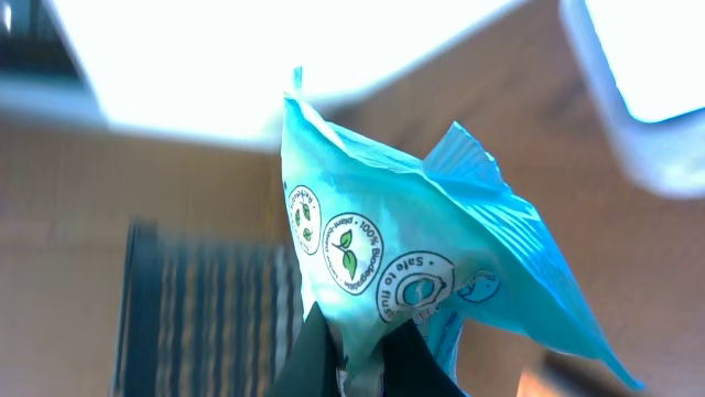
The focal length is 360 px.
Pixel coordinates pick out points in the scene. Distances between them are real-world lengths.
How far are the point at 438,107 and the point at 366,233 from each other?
12.19 inches

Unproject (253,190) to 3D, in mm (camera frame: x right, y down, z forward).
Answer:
(-219, -16, 820)

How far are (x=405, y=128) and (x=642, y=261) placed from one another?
0.255 meters

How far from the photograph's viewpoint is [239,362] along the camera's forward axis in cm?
41.4

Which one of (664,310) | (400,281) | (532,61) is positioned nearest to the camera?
(400,281)

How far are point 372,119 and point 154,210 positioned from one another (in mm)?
513

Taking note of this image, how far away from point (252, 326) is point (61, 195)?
505 millimetres

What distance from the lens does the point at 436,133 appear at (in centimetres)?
36.0

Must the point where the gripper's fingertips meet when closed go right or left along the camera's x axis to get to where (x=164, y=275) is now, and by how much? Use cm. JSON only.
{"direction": "left", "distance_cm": 19.9}

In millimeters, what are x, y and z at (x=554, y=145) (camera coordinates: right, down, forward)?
(146, -37, 252)

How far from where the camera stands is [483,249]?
0.081 meters

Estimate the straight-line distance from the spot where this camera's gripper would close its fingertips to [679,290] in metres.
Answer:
0.200

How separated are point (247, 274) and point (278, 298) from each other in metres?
0.049

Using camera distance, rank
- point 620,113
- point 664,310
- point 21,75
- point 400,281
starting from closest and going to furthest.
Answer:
point 400,281, point 664,310, point 620,113, point 21,75

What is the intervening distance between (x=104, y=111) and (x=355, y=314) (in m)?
0.784

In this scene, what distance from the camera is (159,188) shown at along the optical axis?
73.0 centimetres

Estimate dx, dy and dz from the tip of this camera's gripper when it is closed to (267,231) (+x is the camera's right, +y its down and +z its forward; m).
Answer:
(-0.190, 0.043, 0.731)

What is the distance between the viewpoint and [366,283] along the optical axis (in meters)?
0.077

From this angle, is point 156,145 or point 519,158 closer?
point 519,158

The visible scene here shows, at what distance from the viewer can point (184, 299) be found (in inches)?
15.38

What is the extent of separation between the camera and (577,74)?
0.239 metres

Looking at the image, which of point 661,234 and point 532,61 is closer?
point 661,234

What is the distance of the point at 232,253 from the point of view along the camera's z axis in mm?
431

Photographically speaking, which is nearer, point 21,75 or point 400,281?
point 400,281

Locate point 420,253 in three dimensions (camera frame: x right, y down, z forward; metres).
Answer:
(0.015, 0.012, 0.077)

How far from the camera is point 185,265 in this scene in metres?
0.397

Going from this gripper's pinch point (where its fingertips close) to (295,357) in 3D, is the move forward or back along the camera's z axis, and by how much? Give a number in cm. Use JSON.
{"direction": "back", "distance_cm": 3.1}
